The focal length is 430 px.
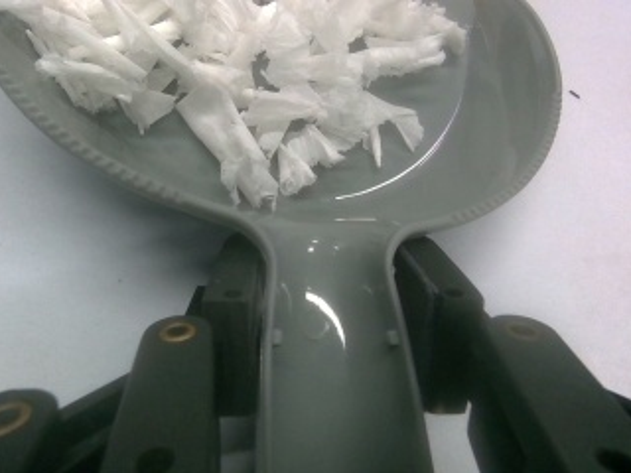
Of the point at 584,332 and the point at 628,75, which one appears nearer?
the point at 584,332

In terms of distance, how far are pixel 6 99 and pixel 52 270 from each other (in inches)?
2.29

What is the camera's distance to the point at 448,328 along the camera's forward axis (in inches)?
2.93

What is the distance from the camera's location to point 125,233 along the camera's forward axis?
0.113 metres

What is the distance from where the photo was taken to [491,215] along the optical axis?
0.496ft

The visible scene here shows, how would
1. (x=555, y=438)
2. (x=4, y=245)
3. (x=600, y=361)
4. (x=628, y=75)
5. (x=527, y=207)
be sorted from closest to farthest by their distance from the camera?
(x=555, y=438) < (x=4, y=245) < (x=600, y=361) < (x=527, y=207) < (x=628, y=75)

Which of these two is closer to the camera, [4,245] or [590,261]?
[4,245]

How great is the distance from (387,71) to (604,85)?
0.415 feet

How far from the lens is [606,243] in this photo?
0.523 feet

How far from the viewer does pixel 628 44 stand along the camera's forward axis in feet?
0.755

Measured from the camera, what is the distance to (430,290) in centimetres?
7.6

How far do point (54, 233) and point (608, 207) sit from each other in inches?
7.44

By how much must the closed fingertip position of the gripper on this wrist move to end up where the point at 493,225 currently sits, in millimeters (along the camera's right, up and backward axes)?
(59, 11, -35)

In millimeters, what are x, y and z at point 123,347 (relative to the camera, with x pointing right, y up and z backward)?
(-46, -27, -100)

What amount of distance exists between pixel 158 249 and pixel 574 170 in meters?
0.158

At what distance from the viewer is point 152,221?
0.110m

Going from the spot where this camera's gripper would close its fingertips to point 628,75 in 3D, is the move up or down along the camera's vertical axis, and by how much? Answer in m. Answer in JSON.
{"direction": "up", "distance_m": 0.085}

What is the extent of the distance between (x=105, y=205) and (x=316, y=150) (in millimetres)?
61

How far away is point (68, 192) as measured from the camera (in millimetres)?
113

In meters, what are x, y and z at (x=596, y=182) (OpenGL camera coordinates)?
(0.109, 0.021, -0.173)

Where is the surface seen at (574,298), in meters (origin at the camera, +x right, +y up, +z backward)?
(0.083, -0.020, -0.144)

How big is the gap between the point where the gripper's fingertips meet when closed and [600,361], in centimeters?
9.3

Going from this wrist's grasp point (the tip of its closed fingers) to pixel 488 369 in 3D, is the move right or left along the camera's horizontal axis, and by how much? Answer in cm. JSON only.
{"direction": "right", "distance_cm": 2.5}

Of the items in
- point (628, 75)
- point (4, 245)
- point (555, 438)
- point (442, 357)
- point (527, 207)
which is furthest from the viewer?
point (628, 75)

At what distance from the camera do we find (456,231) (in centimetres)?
14.1

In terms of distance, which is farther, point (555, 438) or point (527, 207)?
point (527, 207)
